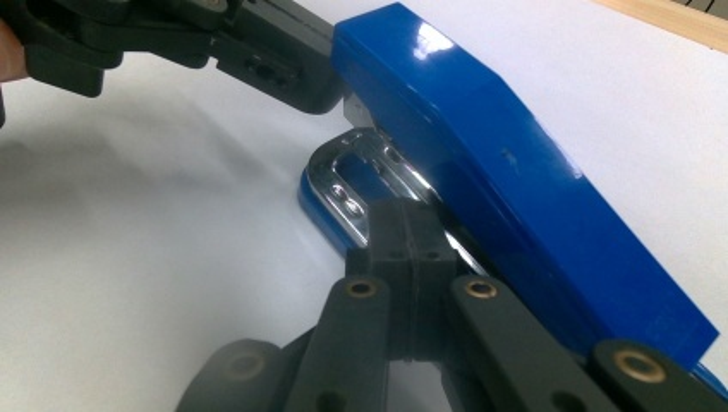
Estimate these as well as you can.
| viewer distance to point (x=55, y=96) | 174 millimetres. |
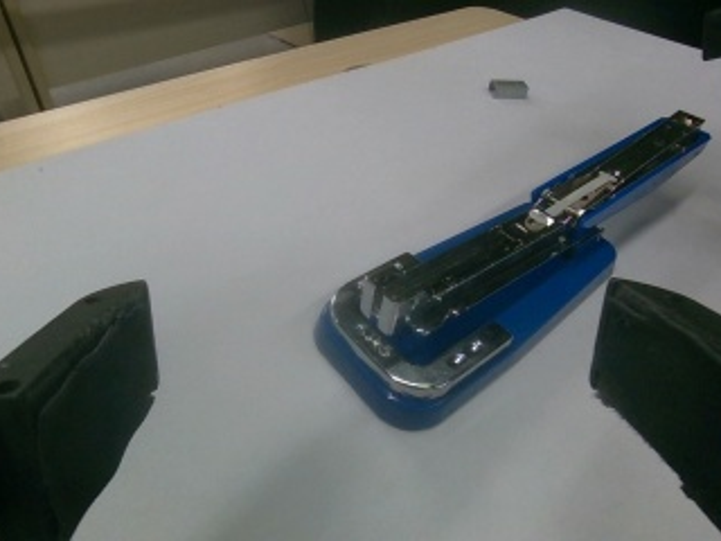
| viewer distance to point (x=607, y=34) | 456 millimetres. |
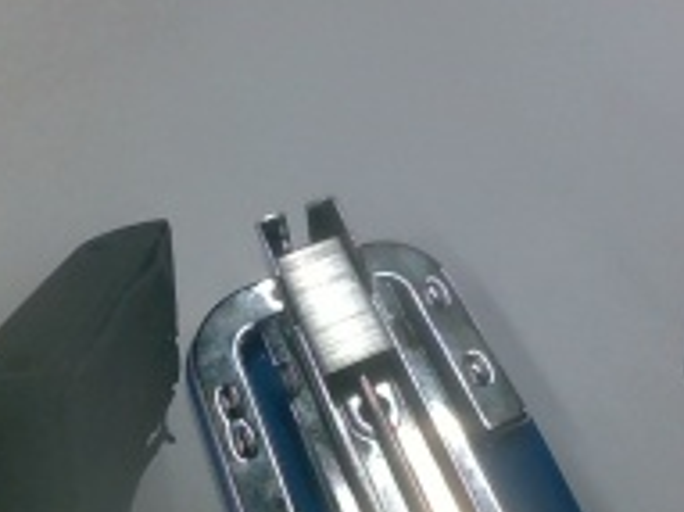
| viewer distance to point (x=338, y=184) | 190 millimetres. |
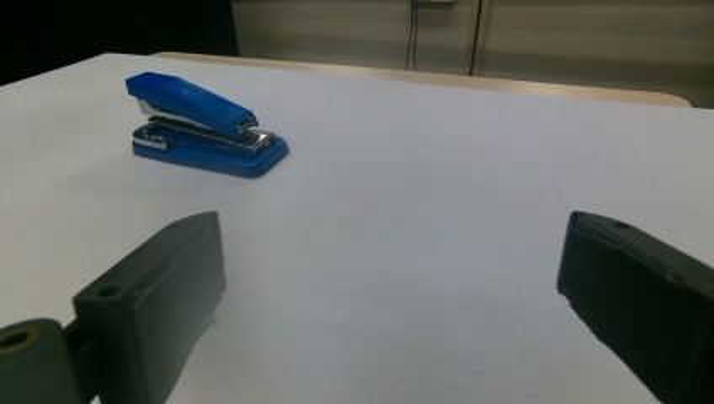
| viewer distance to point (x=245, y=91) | 414 millimetres. |
